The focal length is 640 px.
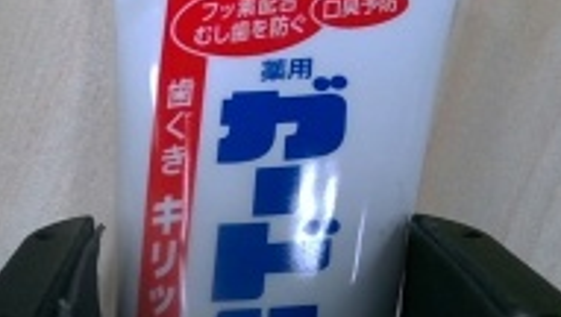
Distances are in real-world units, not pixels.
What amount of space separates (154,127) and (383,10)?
1.64 inches

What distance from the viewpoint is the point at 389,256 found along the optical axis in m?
0.090

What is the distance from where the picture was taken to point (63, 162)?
12.1cm

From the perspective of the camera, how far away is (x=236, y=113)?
0.332 feet

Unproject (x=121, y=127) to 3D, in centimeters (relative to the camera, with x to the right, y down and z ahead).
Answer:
(-2.7, -0.5, 10.5)

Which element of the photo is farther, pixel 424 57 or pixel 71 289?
pixel 424 57

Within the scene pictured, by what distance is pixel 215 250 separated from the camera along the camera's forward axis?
0.097 m

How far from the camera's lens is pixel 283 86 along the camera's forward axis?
103 mm

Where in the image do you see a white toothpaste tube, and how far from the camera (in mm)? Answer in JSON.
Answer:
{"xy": [274, 92], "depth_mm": 103}

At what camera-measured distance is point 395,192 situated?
0.300 feet

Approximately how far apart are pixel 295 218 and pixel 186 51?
3.2 centimetres

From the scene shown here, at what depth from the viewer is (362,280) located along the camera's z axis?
0.285 ft

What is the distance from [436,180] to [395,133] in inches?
1.13

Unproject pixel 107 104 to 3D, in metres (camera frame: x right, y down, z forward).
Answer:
(-0.034, -0.011, 0.123)

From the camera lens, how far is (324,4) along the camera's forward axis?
0.107 m

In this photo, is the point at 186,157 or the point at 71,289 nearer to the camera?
the point at 71,289

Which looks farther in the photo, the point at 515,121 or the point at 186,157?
the point at 515,121

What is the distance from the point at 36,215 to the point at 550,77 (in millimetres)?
104
